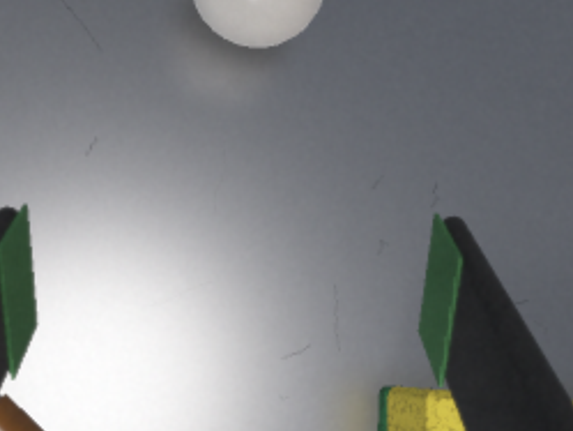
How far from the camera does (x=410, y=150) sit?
0.245 meters

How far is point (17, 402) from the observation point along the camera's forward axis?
0.202 m

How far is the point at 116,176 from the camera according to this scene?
0.718 feet

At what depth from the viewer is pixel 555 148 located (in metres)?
0.260
